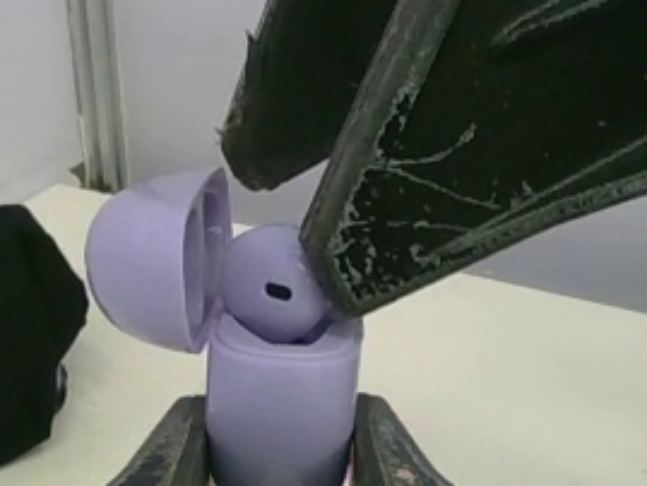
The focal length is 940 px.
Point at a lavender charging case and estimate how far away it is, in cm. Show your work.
Location: (181, 285)
Edge pixels: (145, 184), (340, 484)
Apparent size = sqrt((340 - 145)^2 + (484 - 184)^2) = 358 px
Actual size ≈ 4.8 cm
Distance = focal length * actual size / apparent size = 940 * 4.8 / 358 = 12.6 cm
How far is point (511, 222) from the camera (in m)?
0.118
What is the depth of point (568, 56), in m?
0.111
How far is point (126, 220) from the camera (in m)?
0.122
